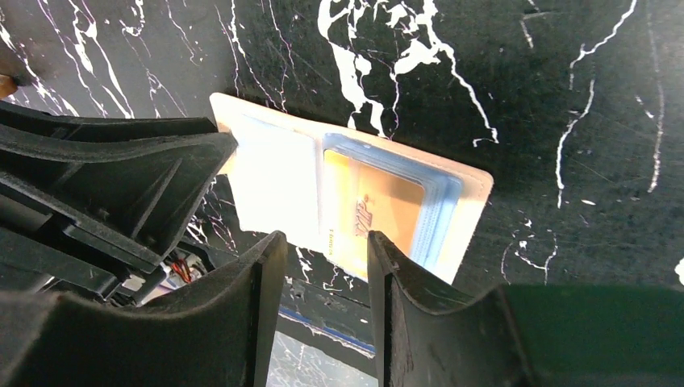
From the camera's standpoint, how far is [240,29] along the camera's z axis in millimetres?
169

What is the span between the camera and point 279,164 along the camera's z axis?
20.7cm

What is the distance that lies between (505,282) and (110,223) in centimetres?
20.1

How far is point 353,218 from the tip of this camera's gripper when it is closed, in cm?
4.9

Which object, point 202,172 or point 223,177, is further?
point 223,177

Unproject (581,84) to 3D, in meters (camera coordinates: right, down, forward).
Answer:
(0.080, -0.038, 0.115)

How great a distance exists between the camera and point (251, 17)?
16.2cm

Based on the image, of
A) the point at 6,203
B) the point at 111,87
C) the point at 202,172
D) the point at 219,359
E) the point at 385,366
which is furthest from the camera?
the point at 111,87

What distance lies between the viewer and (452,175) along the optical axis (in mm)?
155

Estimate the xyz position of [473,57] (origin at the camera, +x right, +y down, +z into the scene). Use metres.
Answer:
(0.048, -0.051, 0.127)

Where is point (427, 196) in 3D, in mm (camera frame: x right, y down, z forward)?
(40, 0, 162)

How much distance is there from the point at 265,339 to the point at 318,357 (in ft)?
1.043

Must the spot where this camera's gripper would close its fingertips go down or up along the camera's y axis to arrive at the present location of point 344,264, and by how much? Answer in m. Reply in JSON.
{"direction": "down", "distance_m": 0.026}

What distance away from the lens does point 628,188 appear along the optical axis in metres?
0.128

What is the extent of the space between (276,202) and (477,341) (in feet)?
0.654

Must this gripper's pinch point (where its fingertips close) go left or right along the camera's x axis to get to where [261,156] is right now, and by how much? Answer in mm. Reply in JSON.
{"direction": "left", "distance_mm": 41}

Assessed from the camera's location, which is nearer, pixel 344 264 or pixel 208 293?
pixel 208 293

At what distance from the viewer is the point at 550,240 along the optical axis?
0.517ft

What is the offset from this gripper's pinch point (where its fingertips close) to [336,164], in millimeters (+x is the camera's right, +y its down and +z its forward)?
(5, -34, 29)

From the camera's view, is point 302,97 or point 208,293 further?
point 302,97

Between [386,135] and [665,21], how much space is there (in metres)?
0.100

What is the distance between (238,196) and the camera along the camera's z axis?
0.250 m

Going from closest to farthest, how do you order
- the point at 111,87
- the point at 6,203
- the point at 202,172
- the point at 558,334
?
the point at 558,334 < the point at 6,203 < the point at 202,172 < the point at 111,87

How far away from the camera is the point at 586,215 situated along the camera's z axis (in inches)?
5.60

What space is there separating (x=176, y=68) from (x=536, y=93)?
0.639ft

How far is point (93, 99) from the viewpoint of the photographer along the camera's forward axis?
0.284 m
